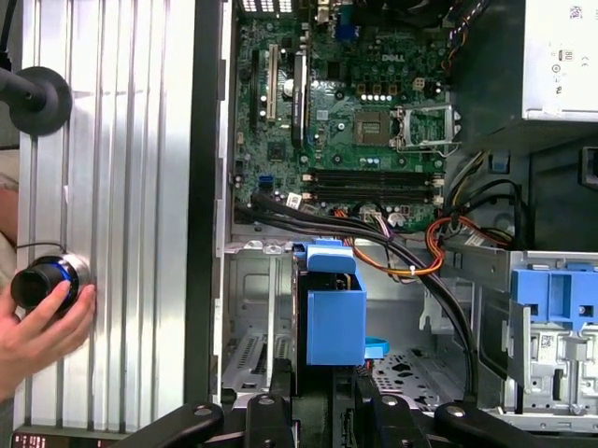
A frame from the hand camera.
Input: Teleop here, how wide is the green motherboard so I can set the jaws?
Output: 24 cm
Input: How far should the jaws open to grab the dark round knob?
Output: 4 cm
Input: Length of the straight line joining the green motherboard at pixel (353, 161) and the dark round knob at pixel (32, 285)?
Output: 39 cm
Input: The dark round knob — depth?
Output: 41 cm
